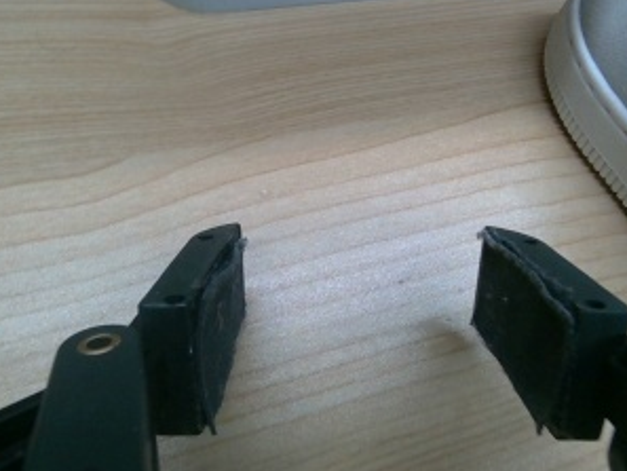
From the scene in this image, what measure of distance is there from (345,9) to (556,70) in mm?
80

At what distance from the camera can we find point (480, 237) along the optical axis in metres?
0.12

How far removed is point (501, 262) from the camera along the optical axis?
0.09 metres

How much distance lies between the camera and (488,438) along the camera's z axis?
0.325 ft

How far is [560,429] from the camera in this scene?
0.07 metres

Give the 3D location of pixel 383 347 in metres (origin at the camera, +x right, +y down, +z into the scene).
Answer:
(0.016, 0.026, 0.108)

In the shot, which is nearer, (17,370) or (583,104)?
(17,370)

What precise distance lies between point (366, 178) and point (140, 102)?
0.07m

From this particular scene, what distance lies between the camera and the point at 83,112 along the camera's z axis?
5.38 inches

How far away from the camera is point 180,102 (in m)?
0.14

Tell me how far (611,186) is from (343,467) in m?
0.11

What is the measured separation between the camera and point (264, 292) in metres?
0.11

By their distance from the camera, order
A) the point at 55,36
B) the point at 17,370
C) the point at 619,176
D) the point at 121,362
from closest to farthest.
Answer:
the point at 121,362 → the point at 17,370 → the point at 619,176 → the point at 55,36

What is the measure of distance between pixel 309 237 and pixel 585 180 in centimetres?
9.0

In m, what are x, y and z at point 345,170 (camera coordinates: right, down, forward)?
(0.009, -0.019, 0.134)

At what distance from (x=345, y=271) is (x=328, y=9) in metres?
0.11

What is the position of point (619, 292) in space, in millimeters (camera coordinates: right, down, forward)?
(82, 15, 121)

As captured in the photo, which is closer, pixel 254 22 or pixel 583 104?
pixel 583 104

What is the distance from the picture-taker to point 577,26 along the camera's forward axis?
0.14 metres

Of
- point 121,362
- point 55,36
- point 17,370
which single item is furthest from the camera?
point 55,36

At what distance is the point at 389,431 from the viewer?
0.10 m

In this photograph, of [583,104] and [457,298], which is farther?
[583,104]
